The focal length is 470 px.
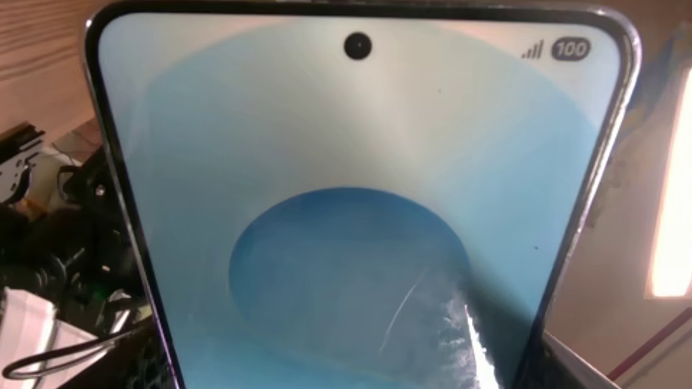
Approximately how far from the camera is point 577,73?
0.062 metres

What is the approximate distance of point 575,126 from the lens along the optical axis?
2.56 inches

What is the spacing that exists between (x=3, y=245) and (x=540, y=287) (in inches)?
20.11

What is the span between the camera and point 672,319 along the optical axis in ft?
7.886

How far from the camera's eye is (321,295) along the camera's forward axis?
8.4 cm

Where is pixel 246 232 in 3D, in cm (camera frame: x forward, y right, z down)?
(7.7, -1.6, 0.6)

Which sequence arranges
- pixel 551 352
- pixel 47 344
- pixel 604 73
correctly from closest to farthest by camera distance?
1. pixel 604 73
2. pixel 551 352
3. pixel 47 344

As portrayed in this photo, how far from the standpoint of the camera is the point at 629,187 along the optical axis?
2679 mm

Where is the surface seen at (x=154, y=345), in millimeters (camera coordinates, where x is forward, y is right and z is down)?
(88, -36, 29)

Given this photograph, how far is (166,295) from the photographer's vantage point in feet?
0.276

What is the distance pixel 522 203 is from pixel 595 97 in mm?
18

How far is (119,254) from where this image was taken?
1.408 feet

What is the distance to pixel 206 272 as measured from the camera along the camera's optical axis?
0.266 ft

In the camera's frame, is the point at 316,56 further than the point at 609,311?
No

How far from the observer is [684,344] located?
2.350 meters

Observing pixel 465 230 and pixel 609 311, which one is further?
pixel 609 311

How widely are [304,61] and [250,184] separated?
0.069 ft

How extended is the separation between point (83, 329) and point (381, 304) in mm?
473

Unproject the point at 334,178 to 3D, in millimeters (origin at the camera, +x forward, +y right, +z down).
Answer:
(71, -2, -2)

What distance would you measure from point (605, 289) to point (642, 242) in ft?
1.174

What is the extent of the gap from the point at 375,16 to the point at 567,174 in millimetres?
37

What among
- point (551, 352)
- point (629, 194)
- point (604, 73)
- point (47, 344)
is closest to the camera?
point (604, 73)

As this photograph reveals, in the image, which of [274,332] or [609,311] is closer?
[274,332]
